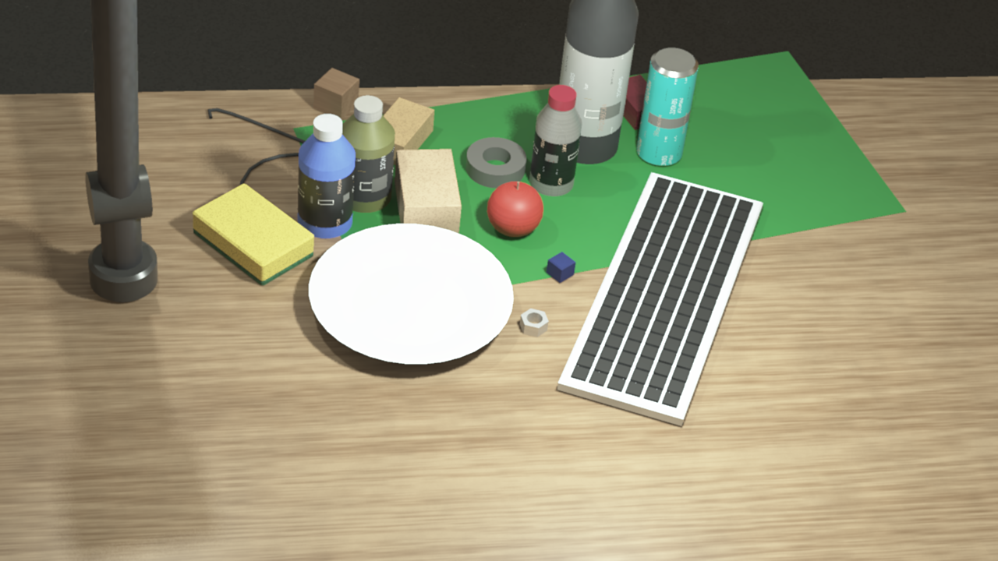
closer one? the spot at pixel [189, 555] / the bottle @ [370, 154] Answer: spot at pixel [189, 555]
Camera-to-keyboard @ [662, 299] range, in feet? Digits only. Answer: 7.1
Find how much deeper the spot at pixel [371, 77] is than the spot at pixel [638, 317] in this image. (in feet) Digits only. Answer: 5.1
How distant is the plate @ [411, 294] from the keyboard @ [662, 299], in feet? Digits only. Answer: 0.9
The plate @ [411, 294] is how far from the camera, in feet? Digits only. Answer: 7.0
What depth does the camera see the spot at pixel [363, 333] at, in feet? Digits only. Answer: 6.9
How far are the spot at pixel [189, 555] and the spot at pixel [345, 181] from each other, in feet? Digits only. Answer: 1.6
